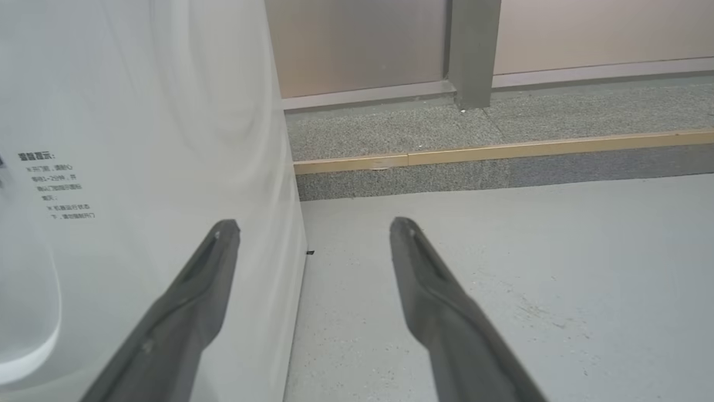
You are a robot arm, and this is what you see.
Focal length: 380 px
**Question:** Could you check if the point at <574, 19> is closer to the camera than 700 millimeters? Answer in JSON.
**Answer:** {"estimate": false}

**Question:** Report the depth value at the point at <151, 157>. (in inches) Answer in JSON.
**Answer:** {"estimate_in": 9.6}

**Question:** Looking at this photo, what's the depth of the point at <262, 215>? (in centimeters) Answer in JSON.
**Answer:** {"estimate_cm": 50.0}

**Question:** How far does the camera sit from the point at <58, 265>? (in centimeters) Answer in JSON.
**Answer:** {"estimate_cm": 24.5}

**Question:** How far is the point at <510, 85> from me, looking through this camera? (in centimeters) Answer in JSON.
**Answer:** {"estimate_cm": 115.0}

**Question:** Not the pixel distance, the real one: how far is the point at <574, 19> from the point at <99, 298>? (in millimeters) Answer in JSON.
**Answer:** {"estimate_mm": 1302}

